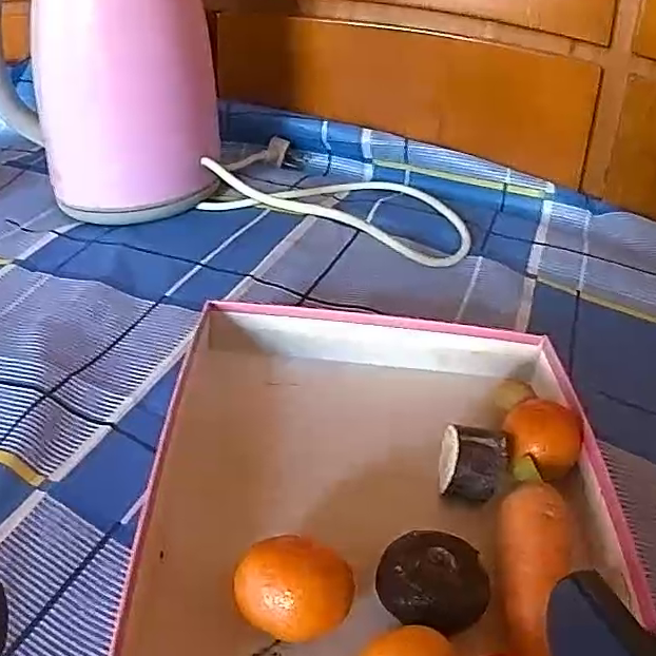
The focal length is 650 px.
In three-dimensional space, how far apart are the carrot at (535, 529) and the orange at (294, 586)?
9.7 cm
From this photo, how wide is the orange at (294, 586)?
4.0 cm
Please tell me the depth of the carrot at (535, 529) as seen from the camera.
23.0 cm
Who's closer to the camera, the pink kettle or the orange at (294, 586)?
The orange
